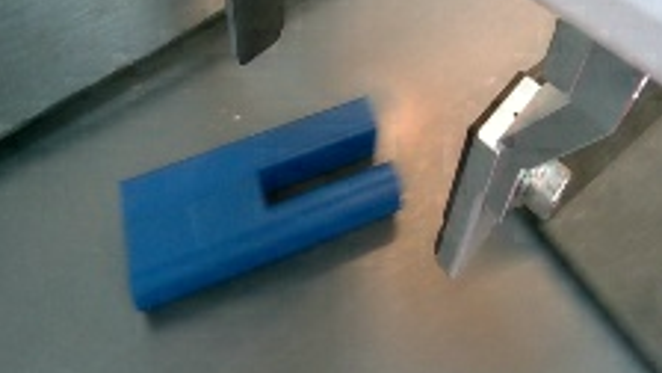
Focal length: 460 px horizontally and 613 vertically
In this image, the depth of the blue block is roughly 16.6 centimetres.
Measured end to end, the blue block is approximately 9.8 centimetres.
